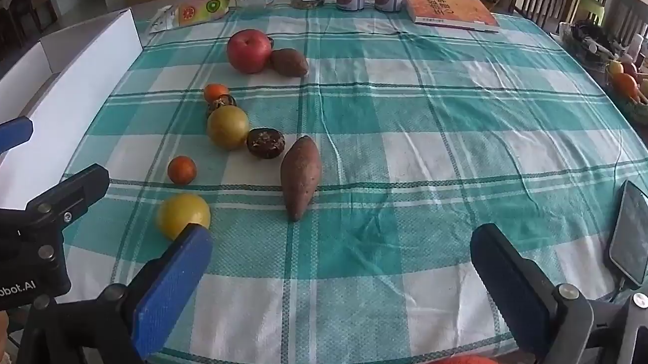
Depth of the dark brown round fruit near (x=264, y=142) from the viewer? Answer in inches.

12.3

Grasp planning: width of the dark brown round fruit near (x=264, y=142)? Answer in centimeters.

4.0

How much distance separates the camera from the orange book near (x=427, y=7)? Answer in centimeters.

60.9

